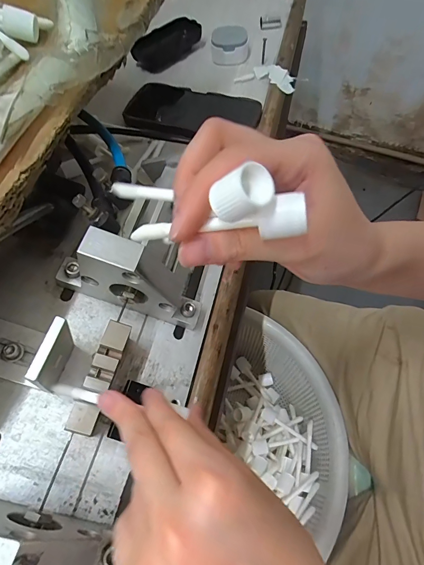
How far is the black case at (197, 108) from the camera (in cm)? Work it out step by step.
Edge pixels: (127, 103), (257, 125)
Actual size ≈ 16.8 cm
Size in the image = √((257 − 127)² + (125 − 103)²) = 132 px
Focal length ≈ 340 px
Depth = focal length × actual size ÷ size in the image = 340 × 16.8 ÷ 132 = 43.3 cm
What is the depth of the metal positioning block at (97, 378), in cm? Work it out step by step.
Edge pixels: (121, 323), (76, 433)
Actual size ≈ 7.5 cm
Size in the image = √((121 − 76)² + (433 − 323)²) = 119 px
Depth = focal length × actual size ÷ size in the image = 340 × 7.5 ÷ 119 = 21.4 cm
